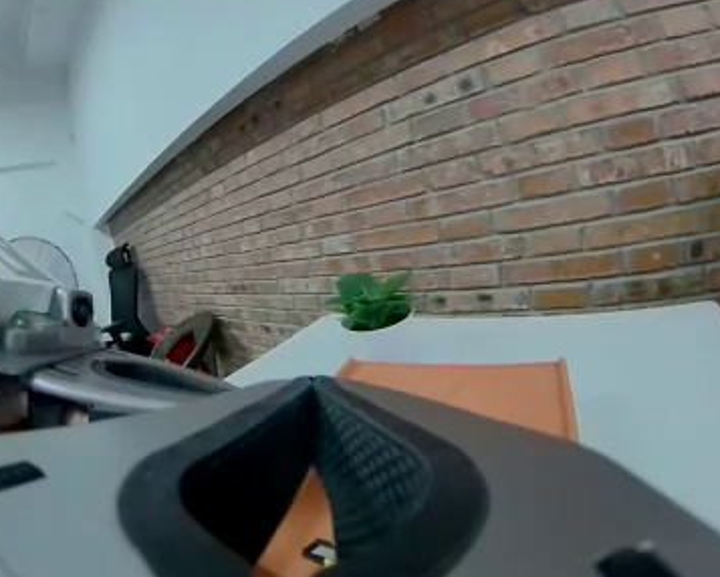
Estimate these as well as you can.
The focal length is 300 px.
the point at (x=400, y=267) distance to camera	81.0 centimetres
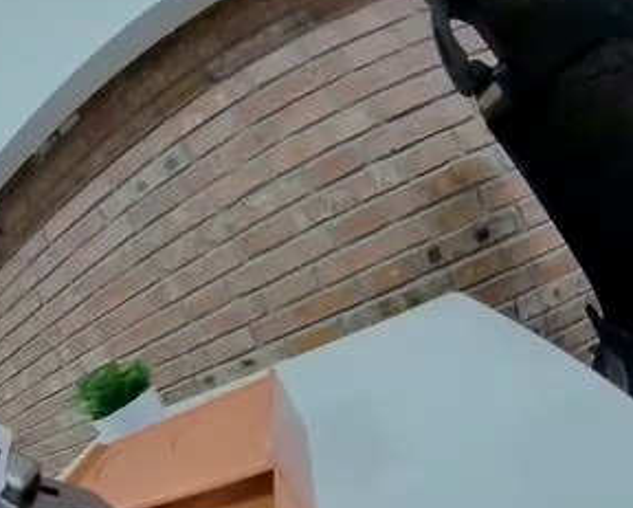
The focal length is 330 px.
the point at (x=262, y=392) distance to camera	28.6 centimetres
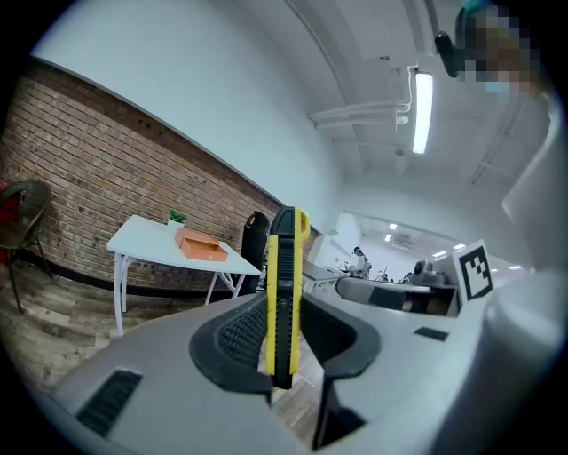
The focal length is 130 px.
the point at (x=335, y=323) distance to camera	6.3 centimetres
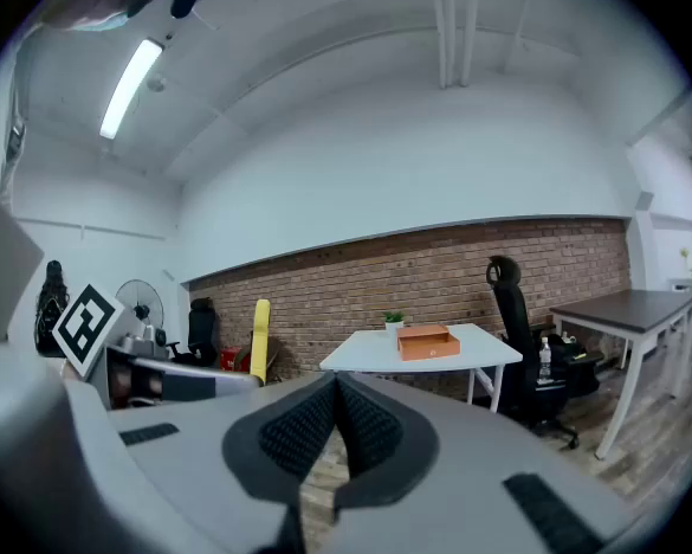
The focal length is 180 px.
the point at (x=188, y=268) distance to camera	212.2 centimetres
